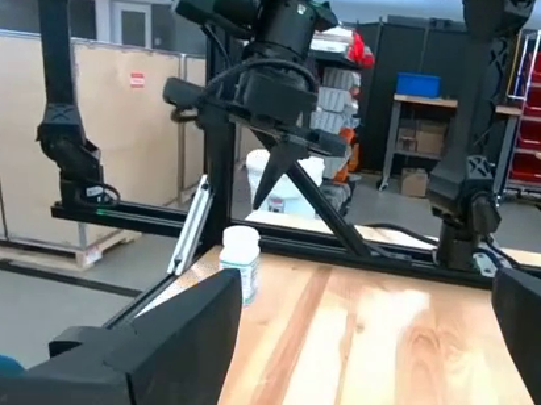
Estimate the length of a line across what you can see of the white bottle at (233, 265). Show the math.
Physical size ~ 4.2 cm
Endpoints: (220, 265), (258, 266)
Size in pixels = sqrt((258 - 220)**2 + (266 - 265)**2) = 38 px
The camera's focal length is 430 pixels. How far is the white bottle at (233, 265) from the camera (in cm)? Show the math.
Depth = focal length * physical size / size in pixels = 430 * 4.2 / 38 = 47.5 cm
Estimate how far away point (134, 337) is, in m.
0.068
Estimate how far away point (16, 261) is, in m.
2.140
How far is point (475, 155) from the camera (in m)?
0.558
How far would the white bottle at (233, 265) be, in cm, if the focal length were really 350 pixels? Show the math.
Depth = focal length * physical size / size in pixels = 350 * 4.2 / 38 = 38.7 cm
